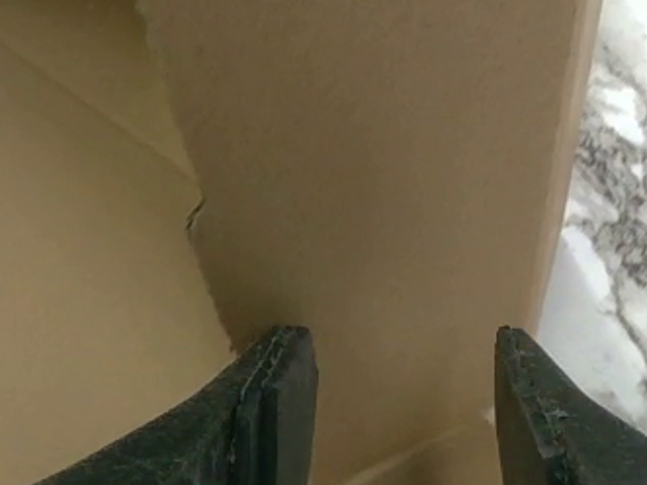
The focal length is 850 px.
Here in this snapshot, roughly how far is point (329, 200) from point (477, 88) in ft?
0.09

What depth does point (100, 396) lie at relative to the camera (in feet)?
0.80

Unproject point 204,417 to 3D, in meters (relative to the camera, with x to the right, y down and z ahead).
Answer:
(-0.013, 0.020, 0.101)

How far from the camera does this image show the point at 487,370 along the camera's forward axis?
0.20 metres

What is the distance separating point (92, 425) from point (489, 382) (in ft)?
0.36

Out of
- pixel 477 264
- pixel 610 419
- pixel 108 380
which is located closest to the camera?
pixel 610 419

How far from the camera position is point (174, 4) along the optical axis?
9.5cm

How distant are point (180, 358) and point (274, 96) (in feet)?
0.50

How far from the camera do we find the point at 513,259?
16.4 cm

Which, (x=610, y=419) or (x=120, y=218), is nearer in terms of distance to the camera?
(x=610, y=419)

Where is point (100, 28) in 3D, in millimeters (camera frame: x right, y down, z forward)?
(-81, -80, 327)

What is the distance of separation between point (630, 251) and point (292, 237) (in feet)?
0.51

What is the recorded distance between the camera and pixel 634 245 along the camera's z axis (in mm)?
255

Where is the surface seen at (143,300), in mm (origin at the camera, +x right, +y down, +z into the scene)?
(-52, 17, 262)

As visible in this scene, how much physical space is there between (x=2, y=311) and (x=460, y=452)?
0.14 meters

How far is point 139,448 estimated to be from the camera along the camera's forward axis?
0.305ft

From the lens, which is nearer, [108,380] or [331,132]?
[331,132]

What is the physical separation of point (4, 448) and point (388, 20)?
182mm

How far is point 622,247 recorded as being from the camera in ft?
0.84

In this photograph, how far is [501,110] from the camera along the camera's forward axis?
128mm

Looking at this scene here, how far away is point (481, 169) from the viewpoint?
5.42 inches

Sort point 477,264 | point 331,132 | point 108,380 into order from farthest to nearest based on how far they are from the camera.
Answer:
point 108,380
point 477,264
point 331,132
